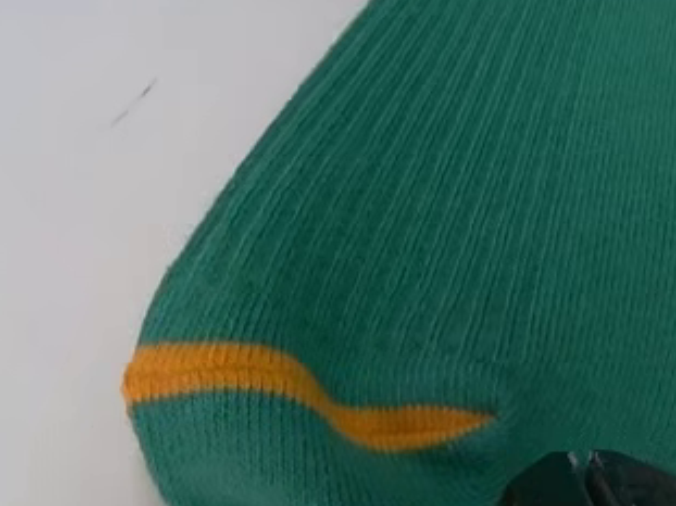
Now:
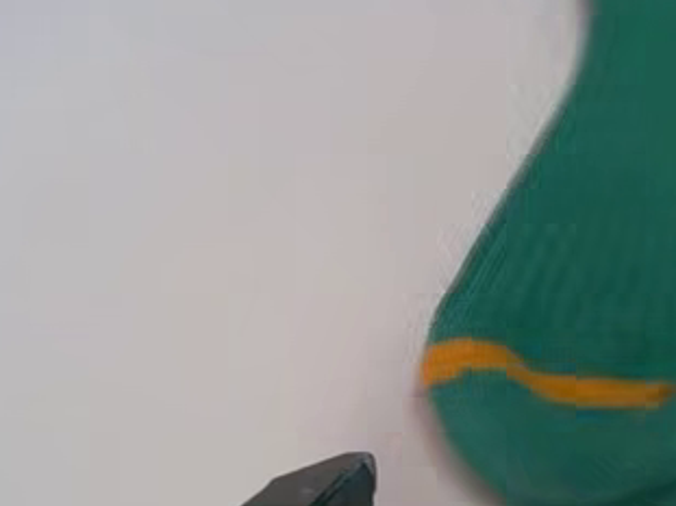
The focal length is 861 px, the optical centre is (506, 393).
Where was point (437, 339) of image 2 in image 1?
moved
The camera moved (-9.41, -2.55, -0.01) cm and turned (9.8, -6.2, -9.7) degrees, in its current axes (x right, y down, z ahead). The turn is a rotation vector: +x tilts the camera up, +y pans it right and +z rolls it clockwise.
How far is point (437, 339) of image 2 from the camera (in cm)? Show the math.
Same point in image 1: it moved, so can't triangulate
Depth by eye ≈ 13.3 cm
